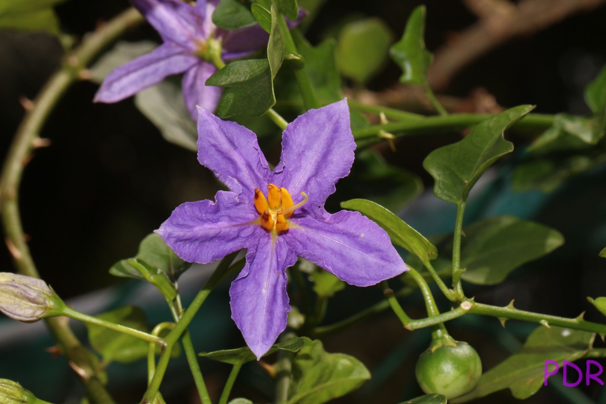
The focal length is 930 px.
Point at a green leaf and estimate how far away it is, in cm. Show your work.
Position in the image: (496, 248)
Endpoints: (412, 266), (559, 234)
Apparent size = √((559 - 412)² + (266 - 234)²) = 150 px
Actual size ≈ 2.7 cm
Distance from the camera = focal length · actual size / apparent size = 930 · 2.7 / 150 = 16.7 cm
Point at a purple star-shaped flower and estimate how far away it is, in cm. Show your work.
Position in the image: (279, 216)
Endpoints: (268, 349), (287, 127)
Apparent size = √((287 - 268)² + (349 - 127)²) = 223 px
Actual size ≈ 3.4 cm
Distance from the camera = focal length · actual size / apparent size = 930 · 3.4 / 223 = 14.2 cm
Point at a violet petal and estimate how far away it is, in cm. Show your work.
Position in the image: (262, 294)
Endpoints: (257, 359), (270, 236)
Apparent size = √((270 - 257)² + (359 - 236)²) = 124 px
Actual size ≈ 1.8 cm
Distance from the camera = focal length · actual size / apparent size = 930 · 1.8 / 124 = 13.5 cm
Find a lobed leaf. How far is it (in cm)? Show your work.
Position in the image: (471, 155)
Endpoints: (434, 190), (531, 105)
Apparent size = √((531 - 434)² + (190 - 105)²) = 129 px
Actual size ≈ 2.1 cm
Distance from the camera = focal length · actual size / apparent size = 930 · 2.1 / 129 = 15.1 cm
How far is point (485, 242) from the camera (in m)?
0.169
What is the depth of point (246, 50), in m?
0.166
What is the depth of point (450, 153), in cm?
15.3
